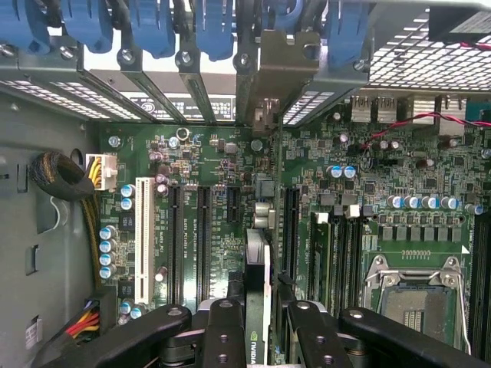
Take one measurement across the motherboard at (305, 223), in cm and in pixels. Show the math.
Actual span ≈ 27.4 cm
Opposite edges: (101, 208), (473, 236)
Apparent span = √((473 - 101)² + (236 - 208)²) = 373 px
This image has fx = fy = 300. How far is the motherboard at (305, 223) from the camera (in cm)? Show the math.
Distance from the camera = focal length · actual span / apparent span = 300 · 27.4 / 373 = 22.0 cm
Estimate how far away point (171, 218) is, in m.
0.215
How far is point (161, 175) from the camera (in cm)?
20.7
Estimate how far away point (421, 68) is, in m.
0.148
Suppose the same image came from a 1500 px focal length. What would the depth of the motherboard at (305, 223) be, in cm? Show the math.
Distance from the camera = focal length · actual span / apparent span = 1500 · 27.4 / 373 = 110.2 cm
